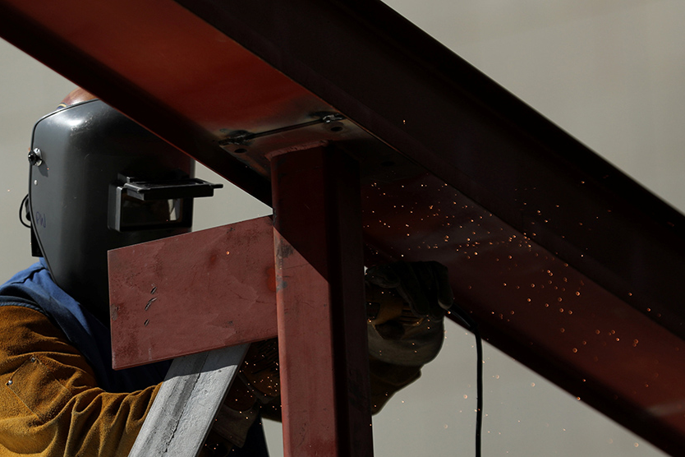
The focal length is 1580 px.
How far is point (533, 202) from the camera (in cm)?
183.6
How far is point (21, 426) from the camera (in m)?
2.161
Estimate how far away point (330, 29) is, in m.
1.690
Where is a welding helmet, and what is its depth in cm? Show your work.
Position in the image: (100, 193)
Opposite edges: (85, 306), (112, 108)
Apparent size = √((112 − 85)² + (306 − 108)²) = 200 px
Real size ≈ 32.6 cm
Distance from the camera = focal length × real size / apparent size = 1580 × 32.6 / 200 = 257.5 cm
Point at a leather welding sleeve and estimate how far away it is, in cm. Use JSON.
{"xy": [43, 408], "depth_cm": 216.5}
